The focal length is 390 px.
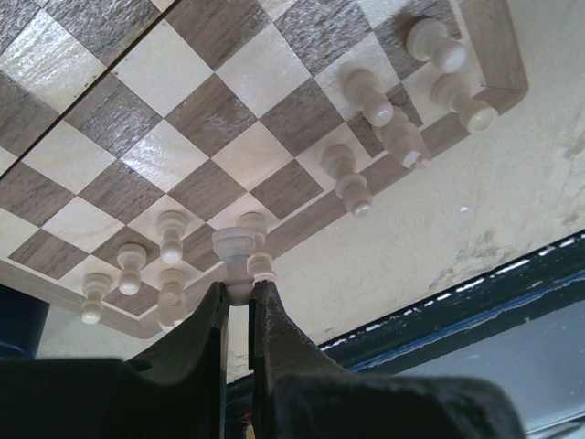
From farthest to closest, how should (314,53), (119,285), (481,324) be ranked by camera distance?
(481,324) → (119,285) → (314,53)

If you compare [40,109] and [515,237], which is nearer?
[40,109]

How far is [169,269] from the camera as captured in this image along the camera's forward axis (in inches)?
9.28

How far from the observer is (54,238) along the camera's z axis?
0.201 m

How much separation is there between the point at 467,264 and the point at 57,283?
31.5 cm

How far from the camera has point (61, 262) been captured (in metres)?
0.213

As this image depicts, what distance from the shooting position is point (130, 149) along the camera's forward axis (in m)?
0.177

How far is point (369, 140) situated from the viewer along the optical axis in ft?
0.670

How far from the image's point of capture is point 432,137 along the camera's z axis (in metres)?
0.212

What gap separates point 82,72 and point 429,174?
0.209 metres

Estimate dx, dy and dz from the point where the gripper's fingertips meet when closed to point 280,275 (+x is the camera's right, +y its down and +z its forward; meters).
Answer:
(0.007, 0.017, 0.155)

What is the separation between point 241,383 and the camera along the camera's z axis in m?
0.040

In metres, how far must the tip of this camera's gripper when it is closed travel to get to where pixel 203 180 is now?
0.074

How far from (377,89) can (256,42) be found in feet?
0.183

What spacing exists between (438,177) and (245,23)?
0.170 metres

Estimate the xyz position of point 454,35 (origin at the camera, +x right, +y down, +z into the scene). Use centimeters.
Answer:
(7.0, -8.0, 17.5)

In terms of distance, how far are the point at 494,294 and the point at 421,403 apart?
39.9cm

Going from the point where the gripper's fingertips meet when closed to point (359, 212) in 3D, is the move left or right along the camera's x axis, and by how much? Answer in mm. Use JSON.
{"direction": "right", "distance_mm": 47}

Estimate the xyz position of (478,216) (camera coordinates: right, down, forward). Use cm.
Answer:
(14.0, -0.2, 30.4)

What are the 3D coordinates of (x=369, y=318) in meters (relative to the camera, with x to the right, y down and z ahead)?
(0.072, 0.093, 0.374)

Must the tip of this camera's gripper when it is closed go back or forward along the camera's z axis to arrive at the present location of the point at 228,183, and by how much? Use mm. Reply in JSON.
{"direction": "forward", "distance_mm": 55}

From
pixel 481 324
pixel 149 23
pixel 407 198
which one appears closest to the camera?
pixel 149 23

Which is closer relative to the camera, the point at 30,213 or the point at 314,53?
the point at 314,53

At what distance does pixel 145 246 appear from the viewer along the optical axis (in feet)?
0.719

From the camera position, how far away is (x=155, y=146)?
17.9 centimetres

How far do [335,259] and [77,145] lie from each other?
196 mm

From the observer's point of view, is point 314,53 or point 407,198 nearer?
point 314,53
